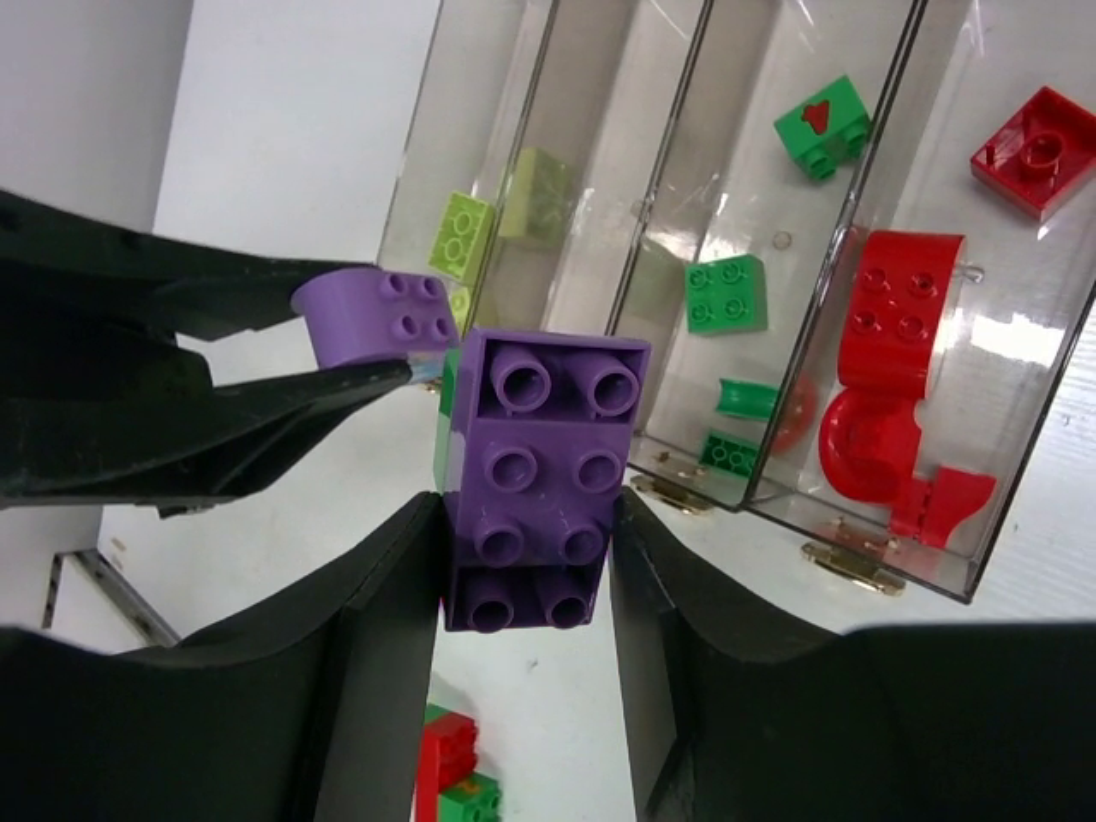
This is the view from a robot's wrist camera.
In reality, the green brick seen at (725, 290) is 3.4 cm wide.
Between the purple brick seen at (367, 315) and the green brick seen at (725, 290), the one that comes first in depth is the purple brick.
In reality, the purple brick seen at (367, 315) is 3.3 cm wide.
